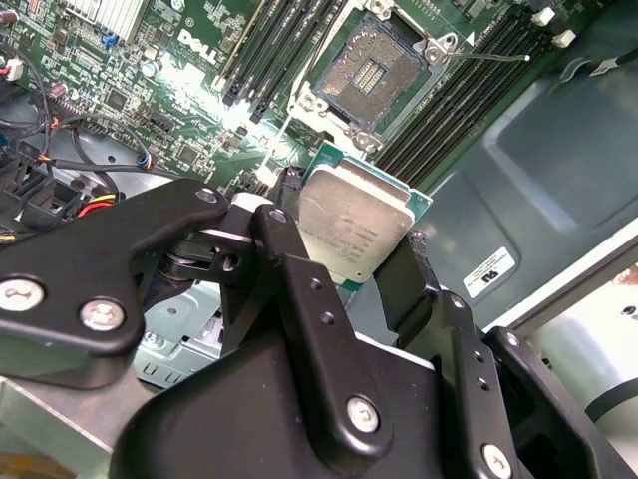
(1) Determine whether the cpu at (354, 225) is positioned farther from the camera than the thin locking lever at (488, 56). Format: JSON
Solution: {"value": false}
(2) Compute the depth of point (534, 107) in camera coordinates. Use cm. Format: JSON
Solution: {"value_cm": 25.7}
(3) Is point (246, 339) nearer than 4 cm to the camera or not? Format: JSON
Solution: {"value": false}
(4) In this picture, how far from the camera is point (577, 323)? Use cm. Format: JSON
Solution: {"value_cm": 37.7}
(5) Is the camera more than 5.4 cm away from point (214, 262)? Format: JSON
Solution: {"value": true}
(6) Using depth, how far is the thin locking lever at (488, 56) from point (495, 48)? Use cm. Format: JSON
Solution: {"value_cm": 0.7}
